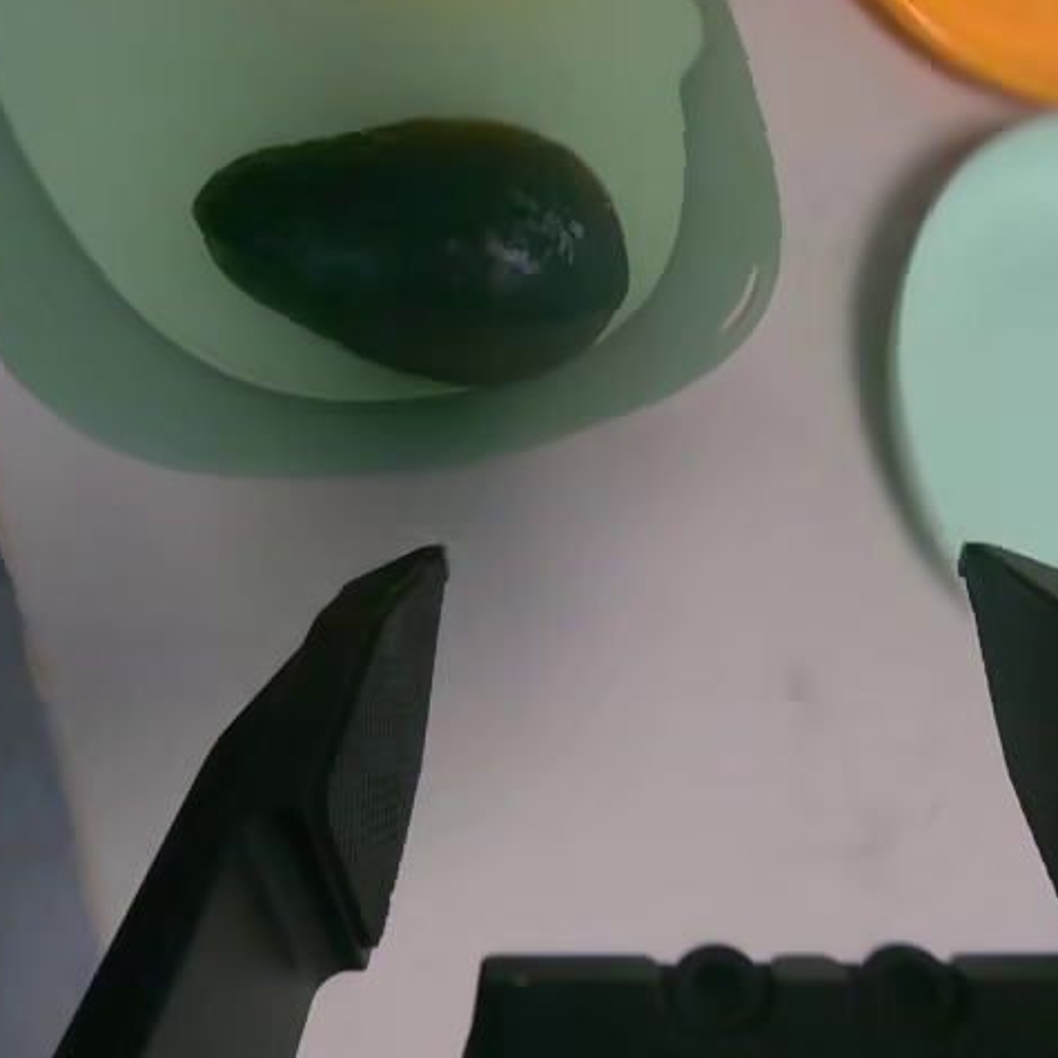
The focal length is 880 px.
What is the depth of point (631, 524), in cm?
24.8
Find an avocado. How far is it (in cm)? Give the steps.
Location: (446, 246)
Edges: (412, 121), (412, 373)
Apparent size = 373 - 121 = 252 px
Actual size ≈ 5.3 cm
Distance from the camera = focal length * actual size / apparent size = 880 * 5.3 / 252 = 18.5 cm
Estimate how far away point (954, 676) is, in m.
0.269
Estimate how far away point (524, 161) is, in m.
0.186
